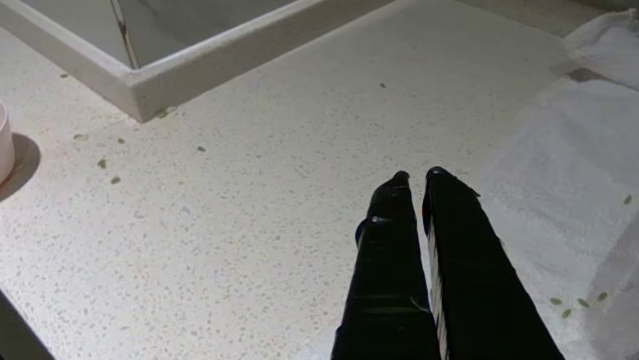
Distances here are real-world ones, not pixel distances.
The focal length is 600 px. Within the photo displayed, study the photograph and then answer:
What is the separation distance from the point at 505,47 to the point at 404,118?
0.18 meters

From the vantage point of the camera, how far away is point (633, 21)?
573 millimetres

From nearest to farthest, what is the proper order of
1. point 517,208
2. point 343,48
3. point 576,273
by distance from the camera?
point 576,273 < point 517,208 < point 343,48

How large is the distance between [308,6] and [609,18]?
316mm

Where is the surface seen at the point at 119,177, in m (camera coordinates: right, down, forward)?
(-0.169, -0.001, 0.524)

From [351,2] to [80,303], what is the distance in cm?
46.4

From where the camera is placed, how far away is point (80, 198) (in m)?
0.51

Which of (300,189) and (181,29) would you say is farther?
(181,29)

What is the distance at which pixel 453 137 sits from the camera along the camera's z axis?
0.53m

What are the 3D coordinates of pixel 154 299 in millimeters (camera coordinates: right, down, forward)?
(-114, 83, 417)

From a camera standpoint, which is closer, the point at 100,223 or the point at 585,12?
the point at 100,223

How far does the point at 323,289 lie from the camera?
410mm

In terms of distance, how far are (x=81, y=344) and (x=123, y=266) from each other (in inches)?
2.66

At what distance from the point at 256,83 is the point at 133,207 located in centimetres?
20.0

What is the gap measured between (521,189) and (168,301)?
0.925 ft

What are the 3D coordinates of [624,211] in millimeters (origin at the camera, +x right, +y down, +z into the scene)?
(234, 24, 437)

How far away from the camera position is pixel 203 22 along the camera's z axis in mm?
602

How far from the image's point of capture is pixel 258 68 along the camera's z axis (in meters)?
0.65

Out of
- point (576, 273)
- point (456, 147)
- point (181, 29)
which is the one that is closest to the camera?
point (576, 273)

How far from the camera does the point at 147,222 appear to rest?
478mm

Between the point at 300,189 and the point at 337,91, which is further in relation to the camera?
the point at 337,91

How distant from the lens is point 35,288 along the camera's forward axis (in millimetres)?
436

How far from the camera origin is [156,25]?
22.47 inches
